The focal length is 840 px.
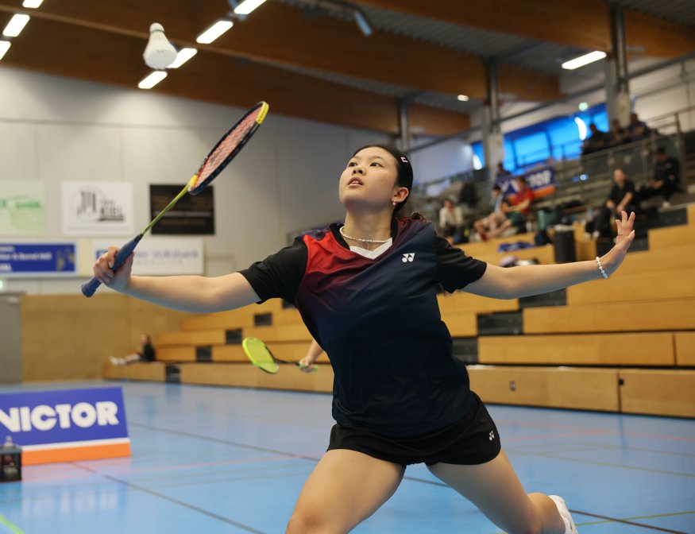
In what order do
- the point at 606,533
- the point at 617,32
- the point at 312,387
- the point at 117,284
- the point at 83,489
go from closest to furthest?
the point at 117,284 → the point at 606,533 → the point at 83,489 → the point at 312,387 → the point at 617,32

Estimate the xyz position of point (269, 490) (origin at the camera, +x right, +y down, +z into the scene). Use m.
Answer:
(-0.46, 1.32, 4.99)

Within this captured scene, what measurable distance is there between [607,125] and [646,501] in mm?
19839

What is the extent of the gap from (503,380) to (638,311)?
1.81 m

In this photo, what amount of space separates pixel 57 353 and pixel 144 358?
2444mm

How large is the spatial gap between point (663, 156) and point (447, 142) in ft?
47.3

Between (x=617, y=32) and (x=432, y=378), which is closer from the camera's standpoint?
(x=432, y=378)

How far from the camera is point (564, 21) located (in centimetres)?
1717

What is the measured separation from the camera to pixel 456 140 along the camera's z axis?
2670 cm

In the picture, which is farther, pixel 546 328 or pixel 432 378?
pixel 546 328

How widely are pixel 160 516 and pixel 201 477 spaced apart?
48.5 inches

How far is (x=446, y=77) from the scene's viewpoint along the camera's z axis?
20.9 metres

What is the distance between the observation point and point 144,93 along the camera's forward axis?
2183 centimetres

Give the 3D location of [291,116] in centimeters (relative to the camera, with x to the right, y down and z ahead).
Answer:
(-156, -423, 2370)

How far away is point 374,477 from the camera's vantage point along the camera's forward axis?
2.47 m

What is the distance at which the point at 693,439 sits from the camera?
21.5 feet

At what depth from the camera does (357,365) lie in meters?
2.56

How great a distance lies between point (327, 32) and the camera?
60.9 feet

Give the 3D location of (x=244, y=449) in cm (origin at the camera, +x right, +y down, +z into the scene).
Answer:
(-85, 150, 694)

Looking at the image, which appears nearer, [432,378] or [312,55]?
[432,378]

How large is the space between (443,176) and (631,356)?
17963mm

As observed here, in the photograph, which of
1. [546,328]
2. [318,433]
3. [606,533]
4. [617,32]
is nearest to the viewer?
[606,533]

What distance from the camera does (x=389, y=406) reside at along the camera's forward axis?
2.52 meters
